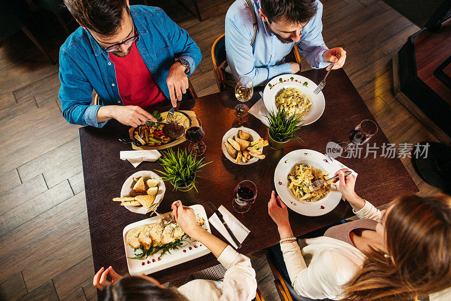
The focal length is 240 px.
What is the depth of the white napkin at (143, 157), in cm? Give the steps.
Edge pixels: (119, 157), (161, 155)
Physical size ≈ 25.6 cm
Size in pixels = sqrt((161 - 119)^2 + (157 - 155)^2) = 42 px
Depth = focal length * physical size / size in pixels = 240 * 25.6 / 42 = 146.3 cm
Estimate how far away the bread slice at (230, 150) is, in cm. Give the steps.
Edge pixels: (224, 144), (236, 156)
Physical size ≈ 10.3 cm
Size in pixels = sqrt((236 - 224)^2 + (156 - 144)^2) = 17 px
Depth = focal length * physical size / size in pixels = 240 * 10.3 / 17 = 145.4 cm
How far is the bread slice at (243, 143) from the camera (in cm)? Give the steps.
Edge pixels: (234, 138), (250, 144)
Physical size ≈ 10.1 cm
Size in pixels = sqrt((250 - 234)^2 + (144 - 138)^2) = 17 px
Depth = focal length * physical size / size in pixels = 240 * 10.1 / 17 = 142.6 cm
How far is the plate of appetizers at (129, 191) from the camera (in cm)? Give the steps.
Edge pixels: (120, 192), (165, 192)
Physical size ≈ 25.1 cm
Size in pixels = 165 - 120 = 45 px
Depth = focal length * physical size / size in pixels = 240 * 25.1 / 45 = 133.9 cm
